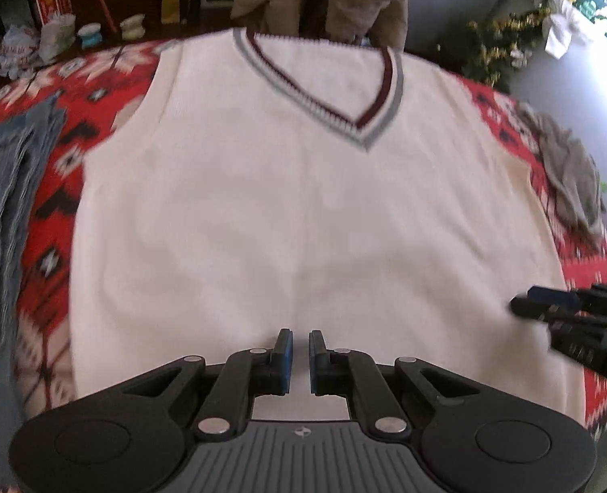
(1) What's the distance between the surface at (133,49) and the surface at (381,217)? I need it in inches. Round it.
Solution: 13
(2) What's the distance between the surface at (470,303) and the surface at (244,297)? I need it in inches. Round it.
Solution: 6
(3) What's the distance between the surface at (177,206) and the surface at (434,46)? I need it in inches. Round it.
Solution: 64
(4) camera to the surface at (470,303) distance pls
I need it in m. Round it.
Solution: 0.19
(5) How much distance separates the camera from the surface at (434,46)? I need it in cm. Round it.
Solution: 120
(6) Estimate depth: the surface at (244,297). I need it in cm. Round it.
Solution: 16
